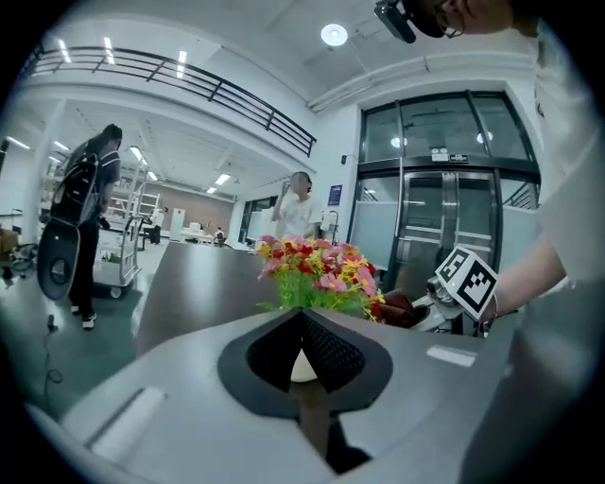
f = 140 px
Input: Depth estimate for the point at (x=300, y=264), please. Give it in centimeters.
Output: approximately 16.1 cm
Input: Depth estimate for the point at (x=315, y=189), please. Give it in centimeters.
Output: approximately 312.7 cm
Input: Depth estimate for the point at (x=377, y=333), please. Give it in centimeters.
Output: approximately 6.1 cm
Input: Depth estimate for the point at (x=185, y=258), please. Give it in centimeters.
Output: approximately 51.5 cm
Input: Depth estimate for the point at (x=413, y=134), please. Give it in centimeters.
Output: approximately 201.2 cm
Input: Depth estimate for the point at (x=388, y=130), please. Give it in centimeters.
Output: approximately 237.7 cm
